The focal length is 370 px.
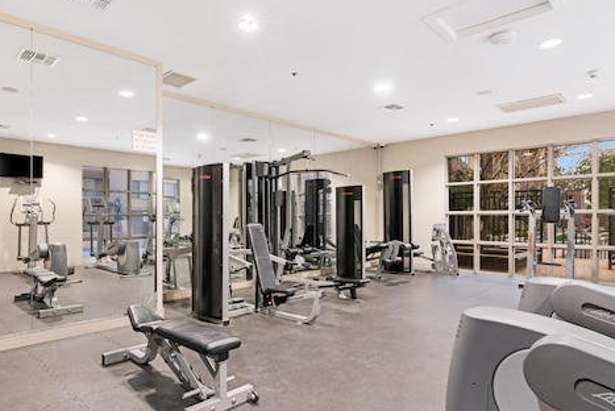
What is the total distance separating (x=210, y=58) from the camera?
4.26 metres

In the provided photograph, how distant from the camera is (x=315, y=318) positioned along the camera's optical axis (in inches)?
175

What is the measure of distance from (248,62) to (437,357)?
148 inches

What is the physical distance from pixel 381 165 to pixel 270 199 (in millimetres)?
5172

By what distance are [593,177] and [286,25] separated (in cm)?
673

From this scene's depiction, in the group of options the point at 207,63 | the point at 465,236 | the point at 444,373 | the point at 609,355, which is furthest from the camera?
the point at 465,236

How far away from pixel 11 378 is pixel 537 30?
571 cm

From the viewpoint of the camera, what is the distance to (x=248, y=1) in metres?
3.17

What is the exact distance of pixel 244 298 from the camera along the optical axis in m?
5.46

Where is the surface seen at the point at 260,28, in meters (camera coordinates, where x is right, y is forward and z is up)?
(-0.49, 3.62, 1.75)

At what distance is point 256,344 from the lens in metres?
3.55

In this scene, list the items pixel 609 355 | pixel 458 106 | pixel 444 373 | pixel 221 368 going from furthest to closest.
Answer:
pixel 458 106 > pixel 444 373 > pixel 221 368 > pixel 609 355

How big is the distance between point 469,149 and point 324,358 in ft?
22.6

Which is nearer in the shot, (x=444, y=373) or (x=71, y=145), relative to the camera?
(x=444, y=373)

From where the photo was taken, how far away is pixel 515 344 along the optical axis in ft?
5.76

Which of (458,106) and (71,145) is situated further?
(458,106)

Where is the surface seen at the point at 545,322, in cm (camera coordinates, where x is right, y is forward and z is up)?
(109, 183, -54)

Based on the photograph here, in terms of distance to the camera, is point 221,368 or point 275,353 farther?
point 275,353

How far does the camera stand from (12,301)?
3997mm

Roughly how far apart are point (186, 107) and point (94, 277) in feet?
9.54

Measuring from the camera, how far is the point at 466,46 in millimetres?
4319

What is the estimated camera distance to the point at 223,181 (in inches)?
168

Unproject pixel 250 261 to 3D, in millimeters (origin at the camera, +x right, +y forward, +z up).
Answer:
(-893, 5558, -860)
